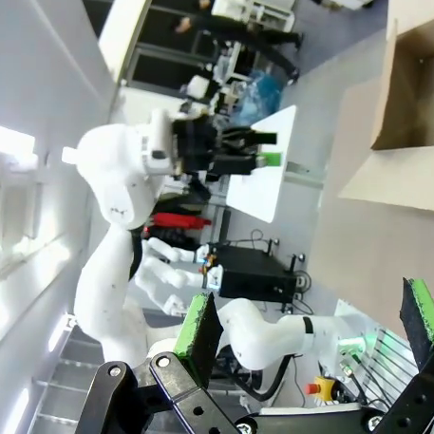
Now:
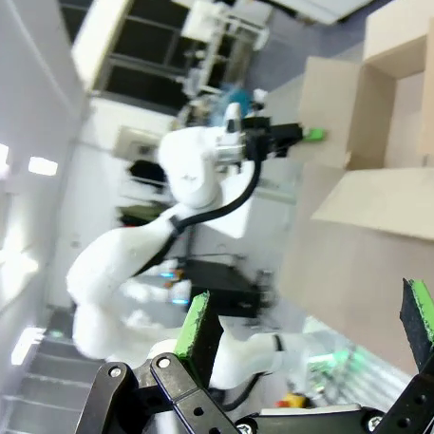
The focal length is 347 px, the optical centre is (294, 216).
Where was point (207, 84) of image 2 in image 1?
[235, 71]
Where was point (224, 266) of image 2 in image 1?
[259, 251]
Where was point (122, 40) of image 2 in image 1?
[147, 29]
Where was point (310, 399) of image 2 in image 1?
[340, 382]
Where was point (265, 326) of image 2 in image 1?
[298, 310]
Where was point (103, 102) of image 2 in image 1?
[132, 91]
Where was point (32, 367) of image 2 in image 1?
[64, 353]
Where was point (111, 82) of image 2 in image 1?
[139, 71]
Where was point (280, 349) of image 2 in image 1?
[310, 331]
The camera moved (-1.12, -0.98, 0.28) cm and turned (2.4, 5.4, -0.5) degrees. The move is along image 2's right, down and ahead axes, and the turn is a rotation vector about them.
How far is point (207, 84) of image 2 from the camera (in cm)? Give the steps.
In image 1: (235, 71)
Lens distortion: too large to triangulate
Estimated depth ≈ 537.4 cm
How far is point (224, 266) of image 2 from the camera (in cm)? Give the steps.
In image 1: (259, 251)
Lens distortion: small
Corrected for the turn = (259, 251) rotated by (-2.4, -5.4, 0.5) degrees = (225, 266)
Shift in x = 225 − 224 = 1 px, too small to triangulate
Estimated depth ≈ 344.4 cm
